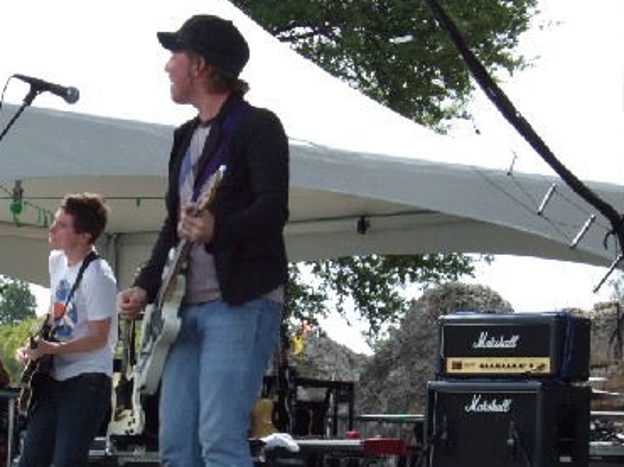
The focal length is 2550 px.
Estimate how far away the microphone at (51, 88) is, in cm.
1043.0
